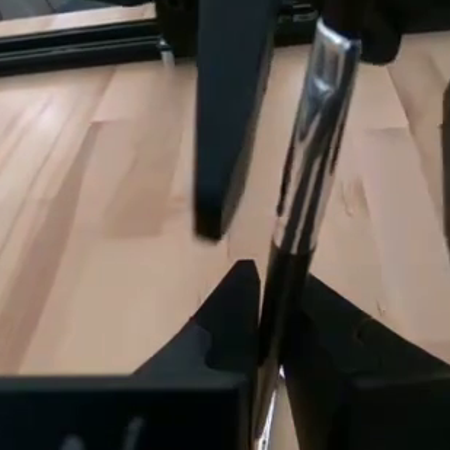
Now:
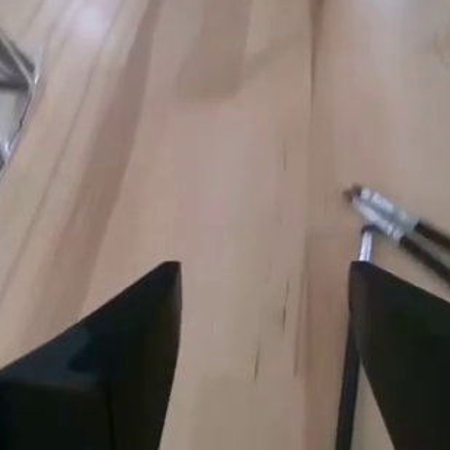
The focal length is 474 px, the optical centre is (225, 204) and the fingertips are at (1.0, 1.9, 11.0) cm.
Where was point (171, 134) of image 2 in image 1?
[92, 273]
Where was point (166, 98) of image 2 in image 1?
[90, 236]
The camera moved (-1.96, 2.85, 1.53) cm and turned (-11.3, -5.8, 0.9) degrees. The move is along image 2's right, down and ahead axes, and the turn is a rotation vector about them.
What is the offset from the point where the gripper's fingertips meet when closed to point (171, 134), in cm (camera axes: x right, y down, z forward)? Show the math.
Same point in image 1: (92, 273)
Lens distortion: small
Without the rotation = (92, 273) rotated by (11.3, 5.8, -0.9) degrees = (144, 180)
Shift in y = 180 − 134 = 46 px
Pixels from centre = 180 − 204 = -24 px
Depth = (focal length × move down − pixels from centre × move ahead) / shift = (474 × 2.85 − (-24) × 1.53) / 46 = (1350.9 − (-36.72)) / 46 = 1387.62 / 46 = 30.2 cm
Right of the camera = (x − centre x) × depth / focal length = (171 − 225) × 30.2 / 474 = -3.4 cm
Down from the camera = (y − centre y) × depth / focal length = (134 − 204) × 30.2 / 474 = -4.5 cm
From the fingertips = (right, down, depth) − fingertips = (-3.4, -4.5, 30.2) − (1.0, 1.9, 11.0) = (-4.4, -6.4, 19.2) cm
Between the fingers? no
